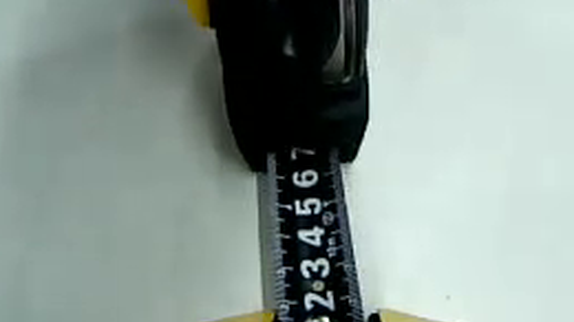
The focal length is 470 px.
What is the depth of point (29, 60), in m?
0.200
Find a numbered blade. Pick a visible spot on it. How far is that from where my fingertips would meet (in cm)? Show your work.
Where the fingertips would meet: pixel (324, 310), depth ≈ 12.5 cm
Numbered blade: pixel (321, 320), depth ≈ 11.5 cm
Forward = object depth - fingertip depth = 11.5 - 12.5 = -1.0 cm
Right of the fingertips ≈ -0.1 cm
Down from the fingertips ≈ -0.2 cm
Distance = √(forward² + right² + down²) = √((-1.0)² + (-0.1)² + (-0.2)²) = 1.0 cm
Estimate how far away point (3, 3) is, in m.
0.234
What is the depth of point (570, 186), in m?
0.150
